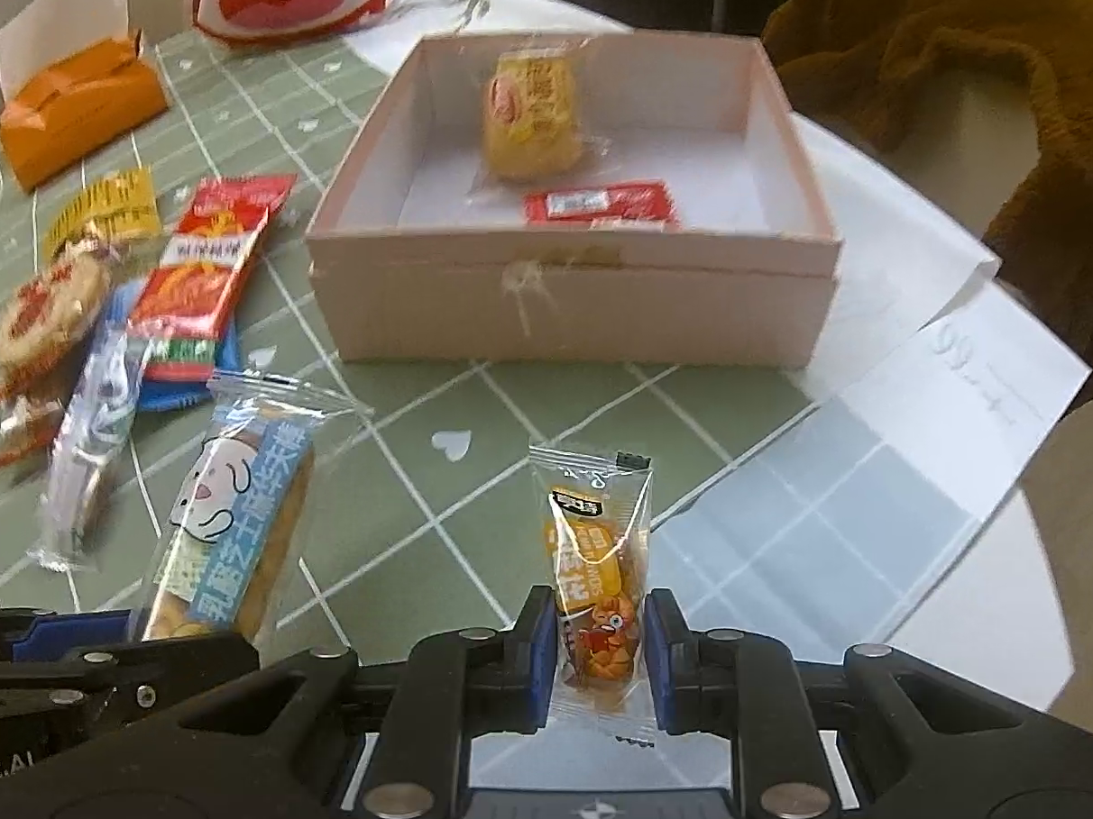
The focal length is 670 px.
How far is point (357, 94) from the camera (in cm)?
42.5
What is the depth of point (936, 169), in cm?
60.5
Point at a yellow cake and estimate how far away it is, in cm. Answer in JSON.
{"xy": [530, 115], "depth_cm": 31.9}
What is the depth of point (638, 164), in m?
0.362
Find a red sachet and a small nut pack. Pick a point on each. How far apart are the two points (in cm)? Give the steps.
Red sachet: at (599, 204), depth ≈ 33.1 cm
Small nut pack: at (599, 564), depth ≈ 14.4 cm
Difference in the image plane ≈ 15.0 cm
Depth difference = 33.1 - 14.4 = 18.7 cm
Total distance = √(difference in the image plane² + depth difference²) = √(15.0² + 18.7²) = 24.0 cm
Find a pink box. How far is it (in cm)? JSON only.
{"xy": [571, 304], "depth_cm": 25.2}
